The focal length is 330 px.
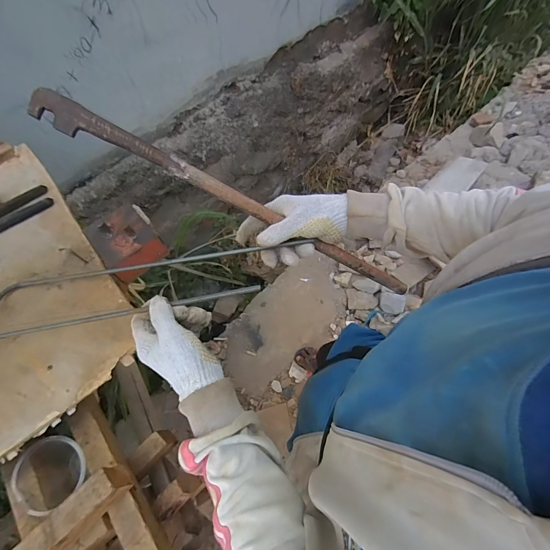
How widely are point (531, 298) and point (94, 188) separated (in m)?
1.551

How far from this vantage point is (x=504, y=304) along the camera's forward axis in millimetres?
221

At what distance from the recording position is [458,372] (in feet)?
0.665

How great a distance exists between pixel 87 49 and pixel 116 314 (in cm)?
112.6

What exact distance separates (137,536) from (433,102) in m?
2.828

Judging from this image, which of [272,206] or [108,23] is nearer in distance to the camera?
[272,206]

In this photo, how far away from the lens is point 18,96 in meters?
1.077

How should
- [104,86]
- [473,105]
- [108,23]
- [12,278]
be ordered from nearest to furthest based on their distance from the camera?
[12,278]
[108,23]
[104,86]
[473,105]

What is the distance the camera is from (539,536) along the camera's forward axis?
0.113m

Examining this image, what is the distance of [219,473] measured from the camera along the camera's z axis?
1.128 ft

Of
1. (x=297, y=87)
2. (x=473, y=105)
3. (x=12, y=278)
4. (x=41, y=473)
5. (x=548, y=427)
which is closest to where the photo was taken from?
(x=548, y=427)

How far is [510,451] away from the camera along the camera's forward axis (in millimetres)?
144

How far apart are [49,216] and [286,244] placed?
0.421m

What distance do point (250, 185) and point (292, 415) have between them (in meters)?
1.294

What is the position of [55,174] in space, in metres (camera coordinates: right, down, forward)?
(-0.864, -0.395, 1.293)

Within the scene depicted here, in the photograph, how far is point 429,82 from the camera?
7.373 feet

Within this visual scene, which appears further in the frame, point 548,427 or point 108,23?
point 108,23

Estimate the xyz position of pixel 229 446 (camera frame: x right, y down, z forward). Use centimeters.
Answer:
(-4.8, 18.2, 34.9)

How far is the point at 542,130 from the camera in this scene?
1.725 m

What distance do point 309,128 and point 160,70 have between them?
0.978 m

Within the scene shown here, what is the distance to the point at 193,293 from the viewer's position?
1933mm

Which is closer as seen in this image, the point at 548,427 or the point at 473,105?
the point at 548,427

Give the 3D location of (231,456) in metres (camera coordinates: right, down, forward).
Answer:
(-0.046, 0.191, 0.346)
